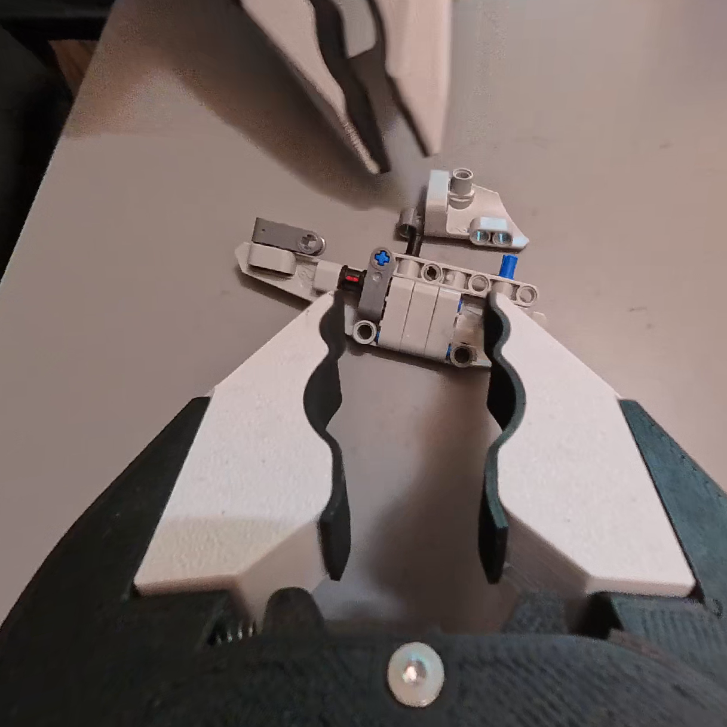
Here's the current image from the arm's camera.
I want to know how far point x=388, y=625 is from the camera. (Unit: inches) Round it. I'd estimate 5 inches.
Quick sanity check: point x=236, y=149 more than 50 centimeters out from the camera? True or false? False
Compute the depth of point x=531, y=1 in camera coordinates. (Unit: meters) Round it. Maybe 0.20 meters.
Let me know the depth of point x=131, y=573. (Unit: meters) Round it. It's 0.07 meters away.
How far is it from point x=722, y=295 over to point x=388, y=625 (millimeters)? Straight line: 156 millimeters.
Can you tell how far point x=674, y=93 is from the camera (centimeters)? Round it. The depth is 18 centimeters.
